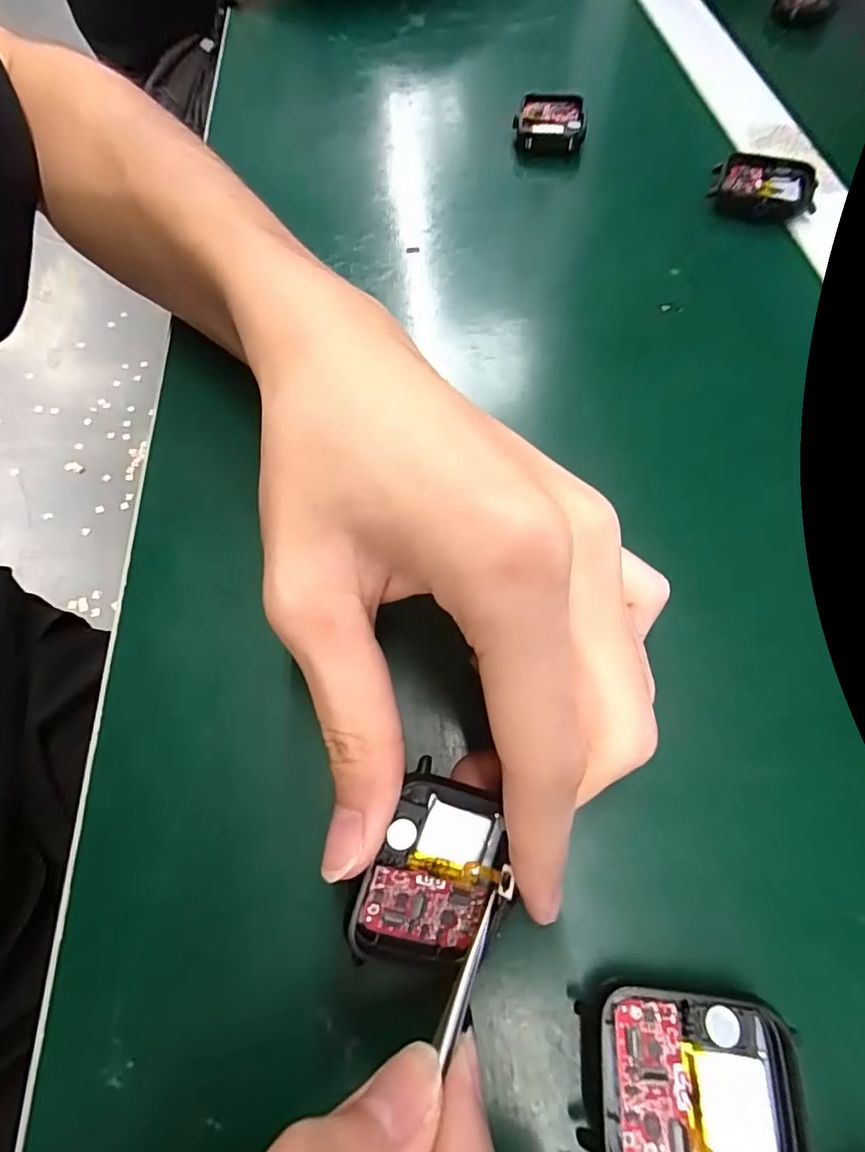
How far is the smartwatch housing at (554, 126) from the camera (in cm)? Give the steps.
Opposite edges: (512, 126), (586, 126)
Real span ≈ 4.1 cm
Span in the image = 586 − 512 = 74 px
Focal length ≈ 510 px
Distance = focal length × real span ÷ span in the image = 510 × 4.1 ÷ 74 = 28.3 cm
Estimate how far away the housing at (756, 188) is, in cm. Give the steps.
Opposite edges: (707, 193), (814, 209)
Real span ≈ 5.3 cm
Span in the image = √((814 − 707)² + (209 − 193)²) = 108 px
Distance = focal length × real span ÷ span in the image = 510 × 5.3 ÷ 108 = 25.0 cm
